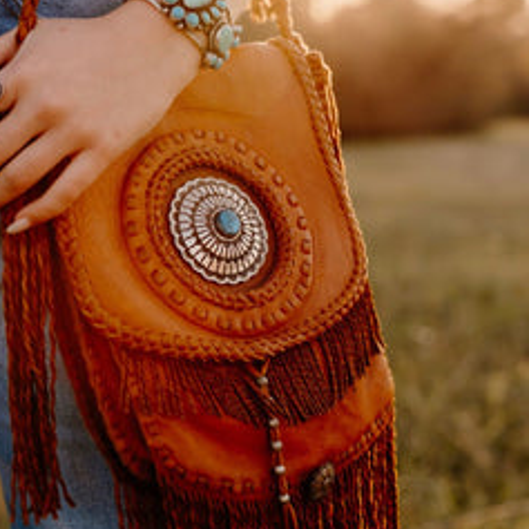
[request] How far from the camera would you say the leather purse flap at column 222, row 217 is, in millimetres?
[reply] 828
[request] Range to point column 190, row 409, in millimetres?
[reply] 791
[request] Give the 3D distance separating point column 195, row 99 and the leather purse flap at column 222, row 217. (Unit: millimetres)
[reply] 74
